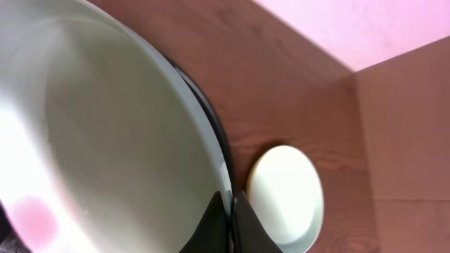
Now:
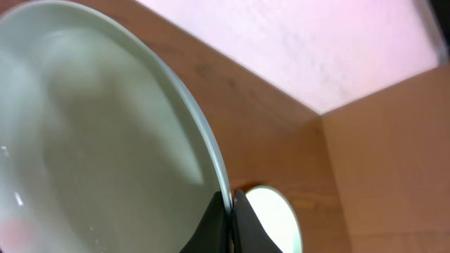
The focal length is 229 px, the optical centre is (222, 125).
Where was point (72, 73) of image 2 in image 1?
out of view
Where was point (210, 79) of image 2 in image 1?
[233, 24]
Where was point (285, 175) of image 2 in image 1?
[310, 134]
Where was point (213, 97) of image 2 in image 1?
[235, 45]
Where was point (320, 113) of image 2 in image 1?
[354, 70]
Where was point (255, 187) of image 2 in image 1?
[277, 146]
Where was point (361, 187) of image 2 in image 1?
[394, 152]
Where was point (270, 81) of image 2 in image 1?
[300, 31]
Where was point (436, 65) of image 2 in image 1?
out of view
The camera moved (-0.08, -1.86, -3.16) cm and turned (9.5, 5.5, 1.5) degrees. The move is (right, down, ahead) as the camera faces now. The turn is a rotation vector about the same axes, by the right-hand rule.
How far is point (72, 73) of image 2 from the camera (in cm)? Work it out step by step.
Match in image 1: out of view, so can't triangulate
Depth ≈ 12.8 cm
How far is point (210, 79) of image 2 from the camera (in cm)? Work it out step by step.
Match in image 1: (233, 24)
Lens distortion: small
Corrected for the turn = (233, 24) rotated by (-9.5, -5.5, -1.5) degrees = (209, 67)
Parallax in y = 67 − 79 = -12 px
Pixels from centre = 67 − 125 = -58 px
Depth = (focal length × move down − pixels from centre × move ahead) ÷ parallax = (229 × (-1.86) − (-58) × (-3.16)) ÷ (-12) = (-425.94 − 183.28) ÷ (-12) = -609.22 ÷ (-12) = 50.8 cm
